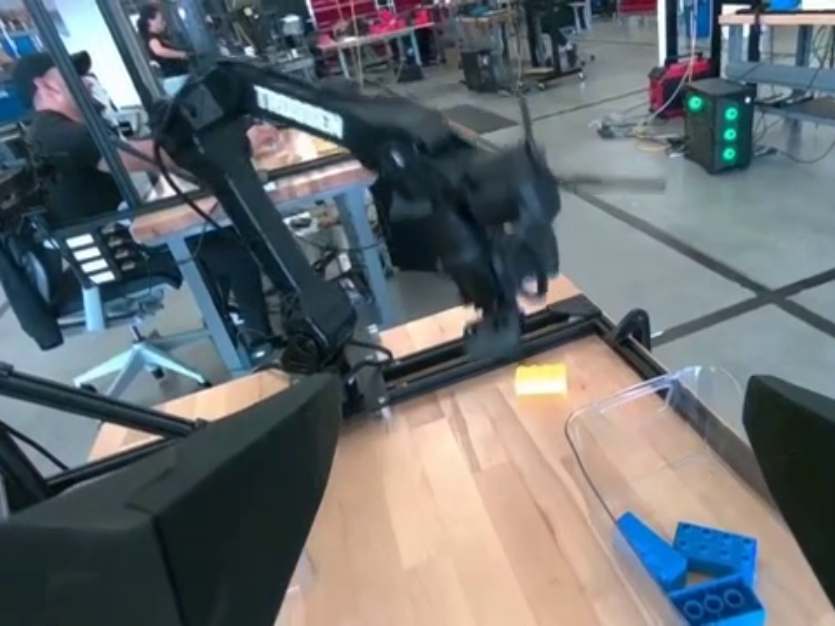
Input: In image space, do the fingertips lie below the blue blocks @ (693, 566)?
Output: No.
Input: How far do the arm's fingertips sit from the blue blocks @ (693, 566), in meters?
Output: 0.431 meters from the fingertips.
